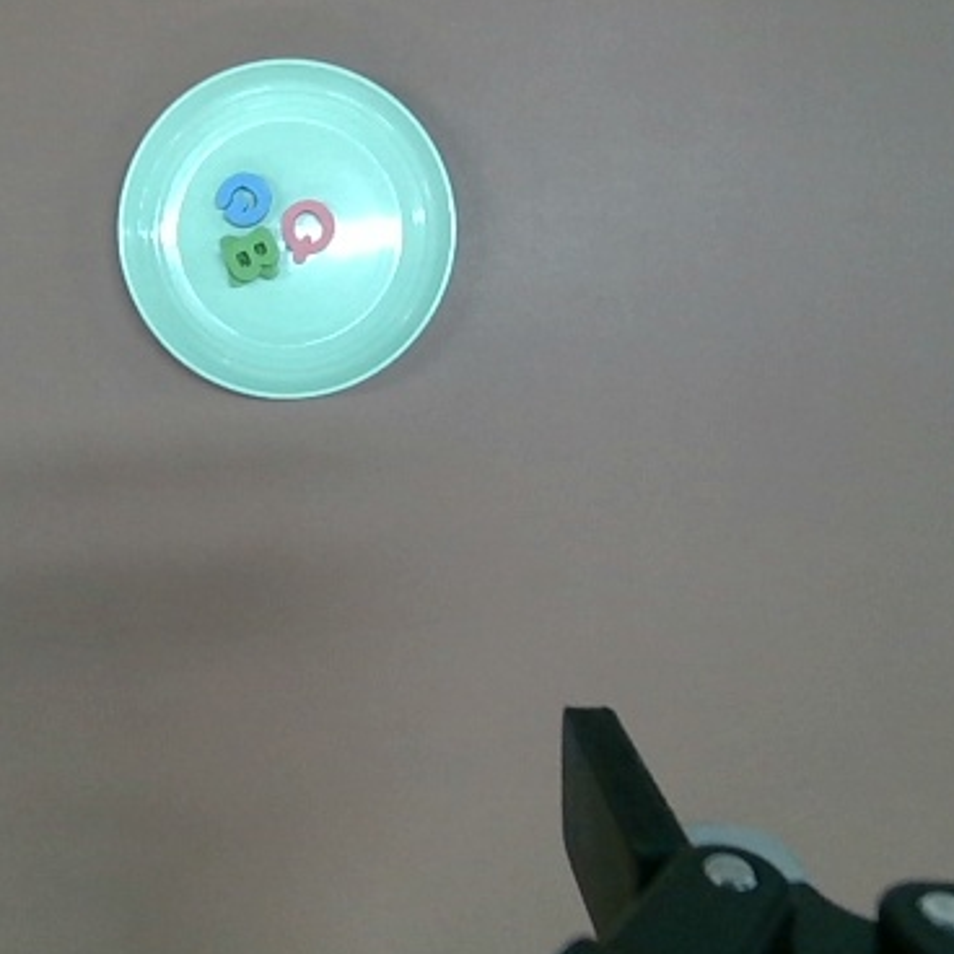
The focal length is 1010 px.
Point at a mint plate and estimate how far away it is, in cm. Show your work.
Pixel: (353, 307)
Opposite edges: (286, 60), (286, 400)
Span in pixels = 400 - 60 = 340 px
Physical span: about 20.0 cm
Depth = focal length * physical span / span in pixels = 1010 * 20.0 / 340 = 59.4 cm
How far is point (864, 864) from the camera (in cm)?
61.9
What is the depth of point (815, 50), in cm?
60.2
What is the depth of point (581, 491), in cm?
61.4
